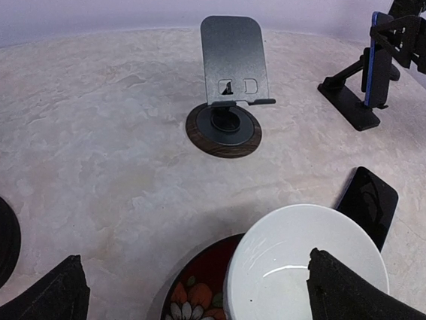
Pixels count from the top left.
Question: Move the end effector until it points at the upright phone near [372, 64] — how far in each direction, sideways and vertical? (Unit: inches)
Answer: Slide 10 in right and 2 in up.

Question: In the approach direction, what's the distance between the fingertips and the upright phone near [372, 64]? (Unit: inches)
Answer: It's 10 in.

